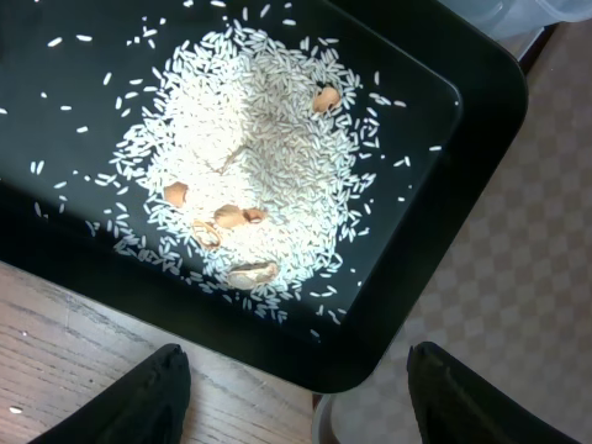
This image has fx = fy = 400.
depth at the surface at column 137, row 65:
8 in
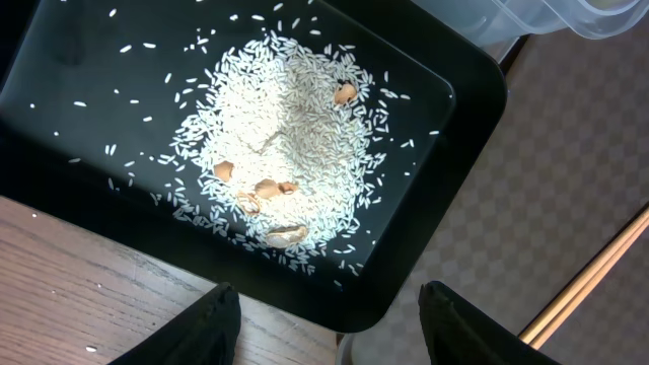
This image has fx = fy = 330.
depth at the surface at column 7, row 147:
7 in
